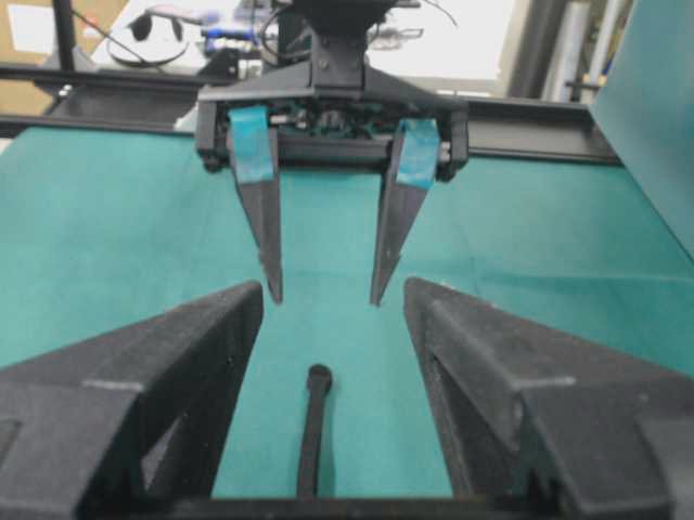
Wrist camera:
**Measured from the camera, is the surface at column 249, row 36 farther than the surface at column 312, row 271?**
Yes.

**Less than 40 cm between the lens and the surface at column 301, row 257?**
No.

**Give me the range from the camera to the surface at column 540, row 75.**
Approximately 286.7 cm.

